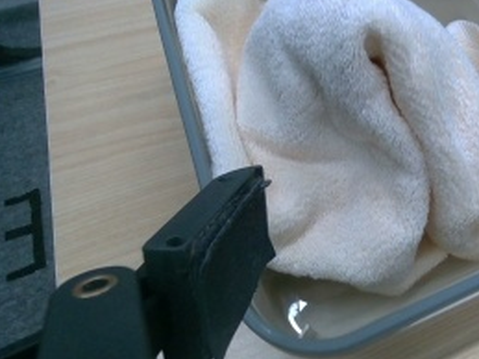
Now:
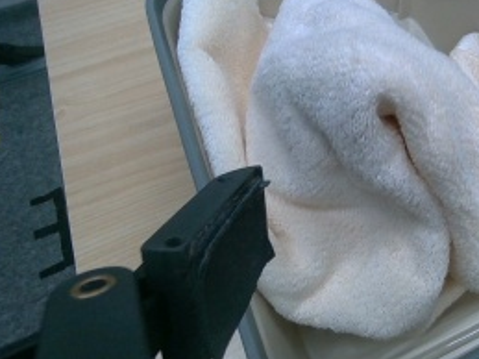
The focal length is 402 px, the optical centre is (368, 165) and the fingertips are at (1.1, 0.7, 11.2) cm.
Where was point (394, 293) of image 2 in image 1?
[374, 238]
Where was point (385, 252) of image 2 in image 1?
[367, 200]
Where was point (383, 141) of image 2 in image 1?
[369, 75]
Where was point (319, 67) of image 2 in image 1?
[311, 8]
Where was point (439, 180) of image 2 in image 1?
[420, 118]
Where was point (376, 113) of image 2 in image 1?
[363, 46]
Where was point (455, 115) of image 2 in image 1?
[437, 60]
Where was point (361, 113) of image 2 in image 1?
[349, 42]
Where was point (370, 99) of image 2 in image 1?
[358, 28]
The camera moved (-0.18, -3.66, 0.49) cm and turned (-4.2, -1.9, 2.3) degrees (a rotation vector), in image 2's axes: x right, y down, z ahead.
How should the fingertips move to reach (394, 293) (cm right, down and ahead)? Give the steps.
Same point in image 1: (374, 238)
Lens distortion: small
Corrected for the turn = (374, 238) rotated by (4.2, 1.9, -2.3) degrees = (390, 207)
Parallax in y = 207 - 293 = -86 px
Pixels from centre = 207 - 165 = 42 px
Depth = (focal length · move down - pixels from centre · move ahead) / parallax = (402 · (-3.66) - 42 · 0.49) / (-86) = (-1471.32 - 20.58) / (-86) = -1491.9 / (-86) = 17.3 cm
Right of the camera = (x - centre x) · depth / focal length = (394 - 368) · 17.3 / 402 = 1.1 cm
Down from the camera = (y - centre y) · depth / focal length = (293 - 165) · 17.3 / 402 = 5.5 cm
Offset = (right, down, depth) - fingertips = (1.1, 5.5, 17.3) - (1.1, 0.7, 11.2) = (0.0, 4.8, 6.1) cm
Is that point where the fingertips would close? no
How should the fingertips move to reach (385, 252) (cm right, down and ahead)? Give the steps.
Same point in image 1: (367, 200)
Lens distortion: small
Corrected for the turn = (367, 200) rotated by (4.2, 1.9, -2.3) degrees = (381, 170)
Parallax in y = 170 - 252 = -82 px
Pixels from centre = 170 - 165 = 5 px
Depth = (focal length · move down - pixels from centre · move ahead) / parallax = (402 · (-3.66) - 5 · 0.49) / (-82) = (-1471.32 - 2.45) / (-82) = -1473.77 / (-82) = 18.0 cm
Right of the camera = (x - centre x) · depth / focal length = (385 - 368) · 18.0 / 402 = 0.8 cm
Down from the camera = (y - centre y) · depth / focal length = (252 - 165) · 18.0 / 402 = 3.9 cm
Offset = (right, down, depth) - fingertips = (0.8, 3.9, 18.0) - (1.1, 0.7, 11.2) = (-0.3, 3.2, 6.8) cm
Is that point where the fingertips would close? no
